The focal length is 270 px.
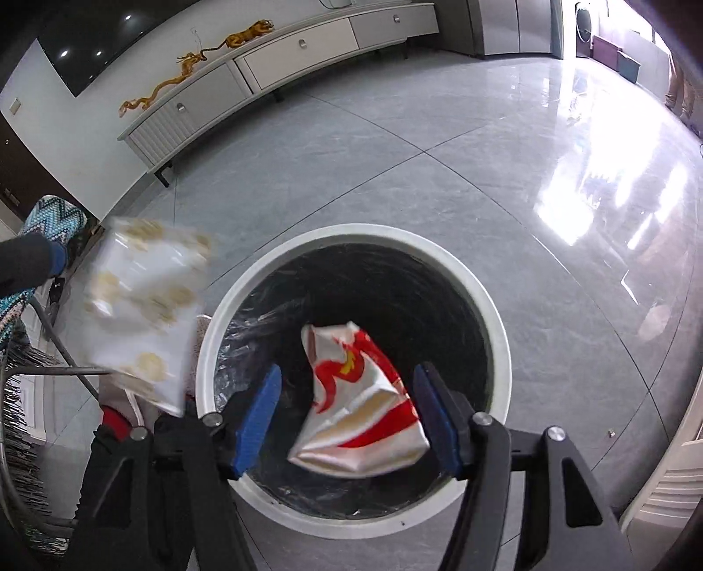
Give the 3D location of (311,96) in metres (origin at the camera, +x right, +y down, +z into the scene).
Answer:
(-0.175, -0.950, 1.022)

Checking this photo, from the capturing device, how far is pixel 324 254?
24.1 cm

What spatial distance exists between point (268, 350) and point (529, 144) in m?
0.83

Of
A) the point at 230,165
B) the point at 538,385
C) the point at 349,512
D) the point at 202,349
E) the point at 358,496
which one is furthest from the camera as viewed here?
the point at 230,165

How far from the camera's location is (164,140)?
2.881 feet

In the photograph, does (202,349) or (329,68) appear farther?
(329,68)

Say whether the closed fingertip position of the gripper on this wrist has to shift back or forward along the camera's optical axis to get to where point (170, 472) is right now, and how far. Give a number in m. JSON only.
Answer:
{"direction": "back", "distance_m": 0.074}

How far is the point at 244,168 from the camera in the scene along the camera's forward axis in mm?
842

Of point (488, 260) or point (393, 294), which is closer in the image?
point (393, 294)

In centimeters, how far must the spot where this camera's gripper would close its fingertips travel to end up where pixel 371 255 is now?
12.9

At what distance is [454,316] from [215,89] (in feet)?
4.33

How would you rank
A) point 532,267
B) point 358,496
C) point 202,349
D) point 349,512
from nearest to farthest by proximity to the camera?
point 349,512, point 358,496, point 202,349, point 532,267

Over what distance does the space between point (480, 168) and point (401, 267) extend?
522 millimetres

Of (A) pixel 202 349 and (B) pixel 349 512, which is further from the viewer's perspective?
(A) pixel 202 349

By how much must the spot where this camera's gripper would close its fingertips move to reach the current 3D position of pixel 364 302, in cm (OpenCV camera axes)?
(1.7, -2.9, 16.5)

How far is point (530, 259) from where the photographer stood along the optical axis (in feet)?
1.40

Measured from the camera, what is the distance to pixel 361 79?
3.279ft

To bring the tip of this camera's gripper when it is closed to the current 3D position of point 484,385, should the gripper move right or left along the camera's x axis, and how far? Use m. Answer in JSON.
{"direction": "right", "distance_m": 0.088}

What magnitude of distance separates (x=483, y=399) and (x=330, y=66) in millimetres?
1855

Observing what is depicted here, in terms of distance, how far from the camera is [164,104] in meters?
0.75

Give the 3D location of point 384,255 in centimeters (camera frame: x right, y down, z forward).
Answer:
(3.1, -3.5, 22.8)

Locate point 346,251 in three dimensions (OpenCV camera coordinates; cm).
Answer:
(-0.2, -3.9, 23.7)

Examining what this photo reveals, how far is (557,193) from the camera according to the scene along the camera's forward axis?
0.47m

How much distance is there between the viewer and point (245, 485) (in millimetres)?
151

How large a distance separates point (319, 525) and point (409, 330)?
0.21 meters

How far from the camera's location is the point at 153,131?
2.646 ft

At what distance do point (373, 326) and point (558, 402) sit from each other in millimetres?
336
